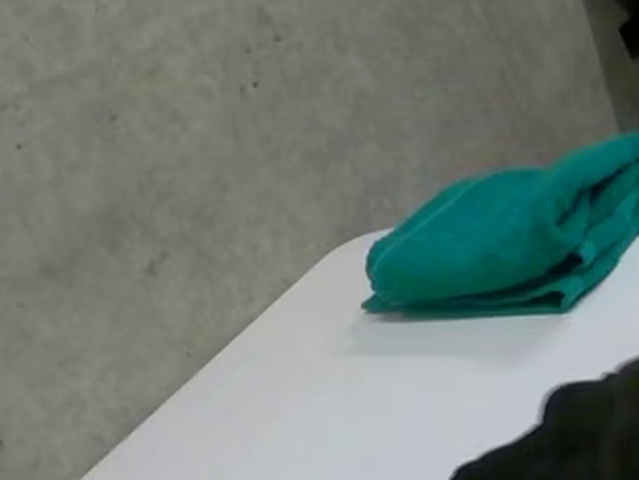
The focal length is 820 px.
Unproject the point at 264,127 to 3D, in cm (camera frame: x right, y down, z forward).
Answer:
(-6.1, -12.7, 91.9)

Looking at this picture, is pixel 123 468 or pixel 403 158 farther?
pixel 403 158

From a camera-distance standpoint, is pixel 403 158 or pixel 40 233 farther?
pixel 403 158

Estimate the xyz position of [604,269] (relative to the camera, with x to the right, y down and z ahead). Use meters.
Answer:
(0.194, 0.020, 0.543)

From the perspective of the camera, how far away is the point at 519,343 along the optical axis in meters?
0.527

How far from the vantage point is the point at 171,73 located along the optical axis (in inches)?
33.09

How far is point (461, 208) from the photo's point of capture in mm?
630

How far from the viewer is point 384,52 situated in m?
1.094

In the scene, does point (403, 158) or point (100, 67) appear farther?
point (403, 158)

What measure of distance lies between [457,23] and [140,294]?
0.704 meters

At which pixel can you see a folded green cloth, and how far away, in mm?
(530, 235), 533 mm

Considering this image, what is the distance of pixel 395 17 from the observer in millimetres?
1122

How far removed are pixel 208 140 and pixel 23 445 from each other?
0.338 meters

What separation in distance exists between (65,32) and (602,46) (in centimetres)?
120.3

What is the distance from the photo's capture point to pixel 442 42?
1195mm

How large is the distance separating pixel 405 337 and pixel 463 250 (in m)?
0.092

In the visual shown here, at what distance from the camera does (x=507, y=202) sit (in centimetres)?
58.1

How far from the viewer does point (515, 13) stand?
4.483ft
